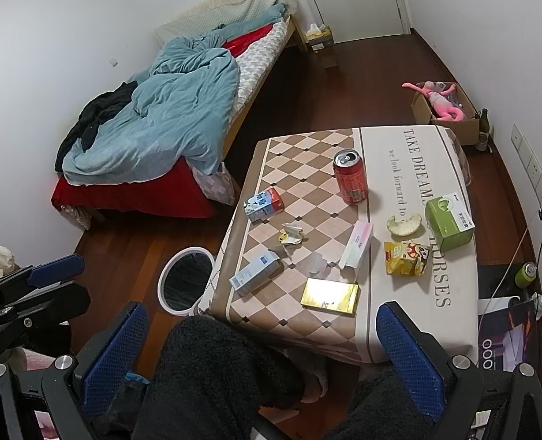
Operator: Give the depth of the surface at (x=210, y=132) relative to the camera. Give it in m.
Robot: 0.99 meters
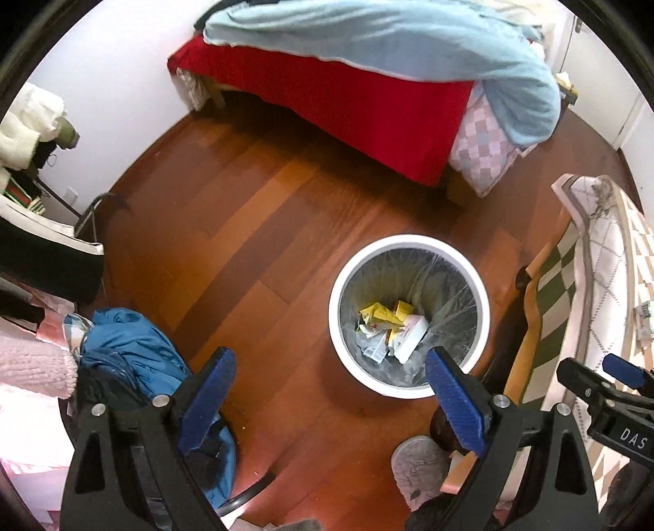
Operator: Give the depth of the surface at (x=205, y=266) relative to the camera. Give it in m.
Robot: 0.72 meters
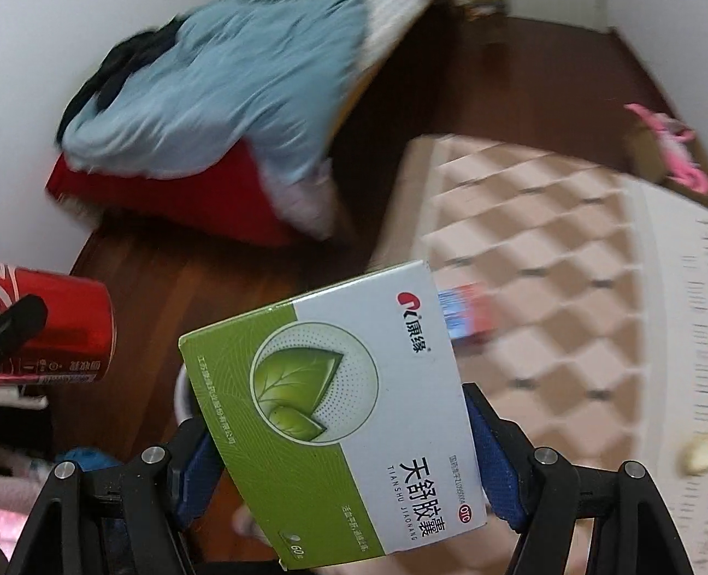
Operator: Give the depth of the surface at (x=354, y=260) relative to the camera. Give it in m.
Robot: 0.92 meters
